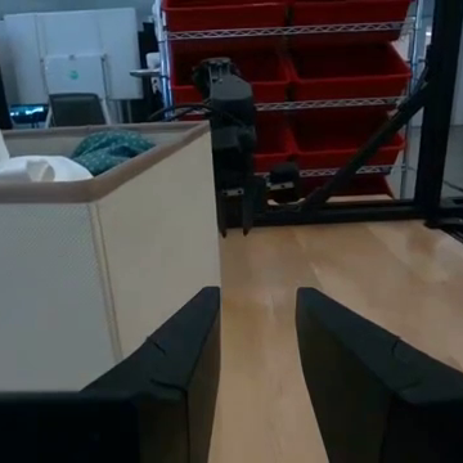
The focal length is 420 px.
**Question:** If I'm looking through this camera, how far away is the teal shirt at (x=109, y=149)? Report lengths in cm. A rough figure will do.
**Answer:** ~42 centimetres

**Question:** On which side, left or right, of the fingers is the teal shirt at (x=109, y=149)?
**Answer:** left

